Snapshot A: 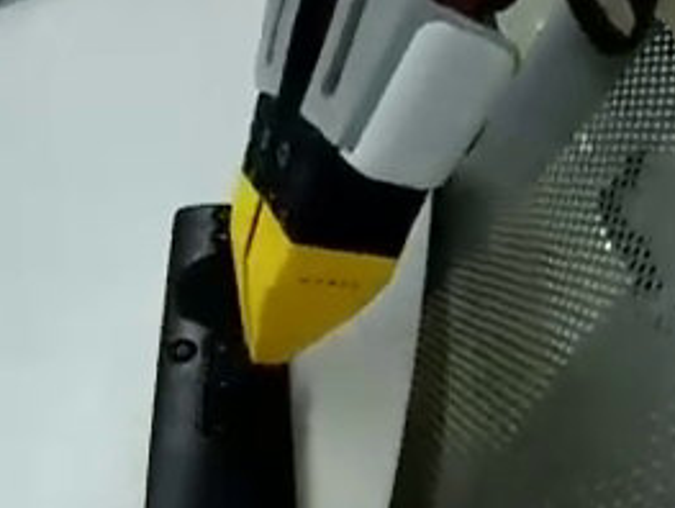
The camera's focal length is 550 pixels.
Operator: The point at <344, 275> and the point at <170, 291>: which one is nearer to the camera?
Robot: The point at <344, 275>
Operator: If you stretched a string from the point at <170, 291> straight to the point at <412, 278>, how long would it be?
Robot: 8.7 cm
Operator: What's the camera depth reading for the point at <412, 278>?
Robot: 19.4 cm
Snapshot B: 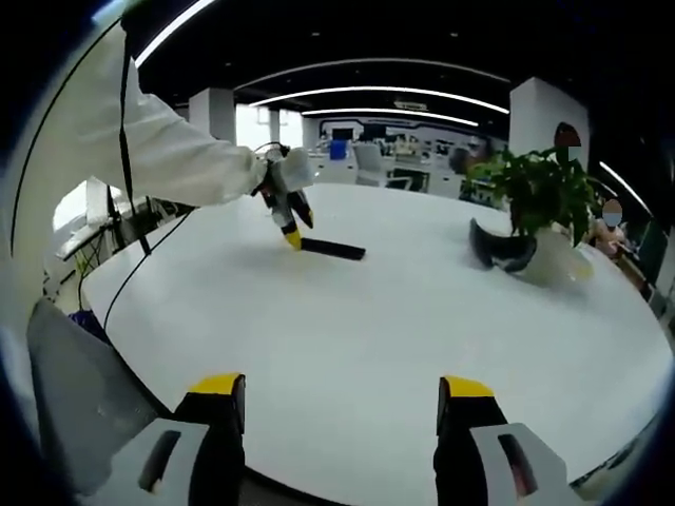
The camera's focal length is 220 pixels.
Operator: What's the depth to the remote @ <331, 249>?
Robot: 44.8 cm
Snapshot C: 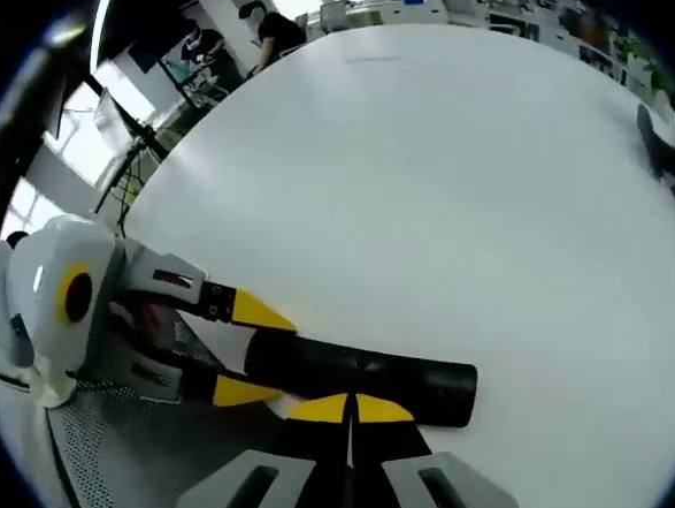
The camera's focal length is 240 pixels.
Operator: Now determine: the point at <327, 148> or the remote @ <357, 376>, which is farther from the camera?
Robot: The point at <327, 148>
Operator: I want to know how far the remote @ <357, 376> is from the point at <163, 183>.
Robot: 59.9 cm
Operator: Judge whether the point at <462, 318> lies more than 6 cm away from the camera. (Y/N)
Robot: Y
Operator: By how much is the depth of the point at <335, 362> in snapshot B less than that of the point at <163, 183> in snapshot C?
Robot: 22.1 cm
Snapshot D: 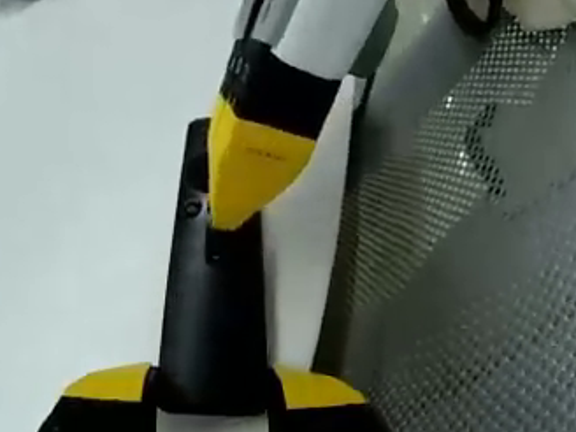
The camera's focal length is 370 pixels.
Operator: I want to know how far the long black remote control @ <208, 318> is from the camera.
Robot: 11.7 cm
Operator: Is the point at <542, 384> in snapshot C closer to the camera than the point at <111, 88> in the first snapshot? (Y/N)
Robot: Y
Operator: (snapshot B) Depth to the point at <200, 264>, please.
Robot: 41.4 cm
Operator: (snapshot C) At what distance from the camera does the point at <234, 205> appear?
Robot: 27.1 cm
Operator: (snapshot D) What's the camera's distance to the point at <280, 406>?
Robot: 8.9 cm
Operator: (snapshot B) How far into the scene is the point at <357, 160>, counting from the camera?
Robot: 206.6 cm
